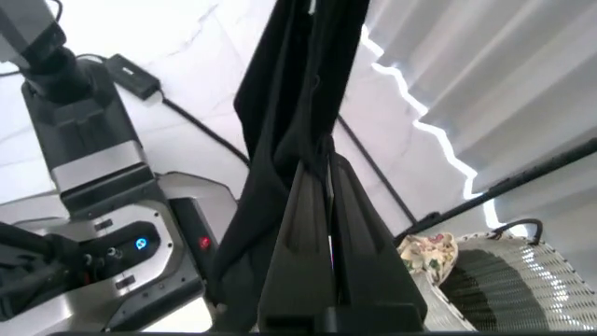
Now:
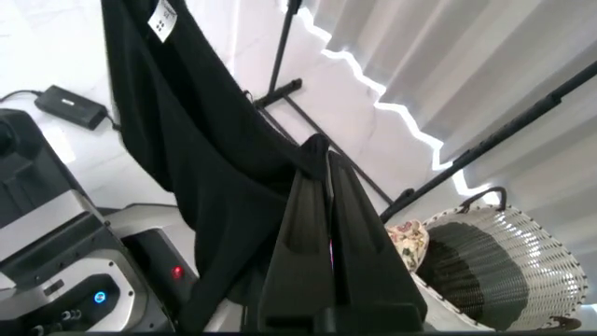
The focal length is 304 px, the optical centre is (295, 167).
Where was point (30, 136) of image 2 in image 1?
[106, 87]
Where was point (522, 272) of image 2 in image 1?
[546, 315]
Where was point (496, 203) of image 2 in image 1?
[530, 237]
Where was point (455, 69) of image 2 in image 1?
[503, 101]
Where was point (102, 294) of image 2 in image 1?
[143, 241]
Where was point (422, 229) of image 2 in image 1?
[454, 242]
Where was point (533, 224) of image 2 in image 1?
[566, 265]
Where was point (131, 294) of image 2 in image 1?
[170, 246]
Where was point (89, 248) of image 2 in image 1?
[139, 196]
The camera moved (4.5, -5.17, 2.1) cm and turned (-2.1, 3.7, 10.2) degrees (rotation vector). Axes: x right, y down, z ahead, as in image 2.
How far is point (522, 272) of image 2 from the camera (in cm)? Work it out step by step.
In image 1: (546, 315)
Lens distortion: small
Without the rotation = (546, 315) rotated by (2.1, -3.7, -10.2) degrees = (531, 253)
Shift in y = 253 - 272 = -19 px
Pixels from centre = 253 - 167 = 86 px
Depth = (focal length * move down - pixels from centre * move ahead) / shift = (304 * (-5.17) - 86 * 2.1) / (-19) = (-1571.68 - 180.6) / (-19) = -1752.28 / (-19) = 92.2 cm
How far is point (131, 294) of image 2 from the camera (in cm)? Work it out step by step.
In image 1: (170, 246)
Lens distortion: small
Without the rotation = (170, 246) rotated by (2.1, -3.7, -10.2) degrees = (163, 259)
Shift in y = 259 - 294 = -35 px
Pixels from centre = 259 - 167 = 92 px
Depth = (focal length * move down - pixels from centre * move ahead) / shift = (304 * (-5.17) - 92 * 2.1) / (-35) = (-1571.68 - 193.2) / (-35) = -1764.88 / (-35) = 50.4 cm
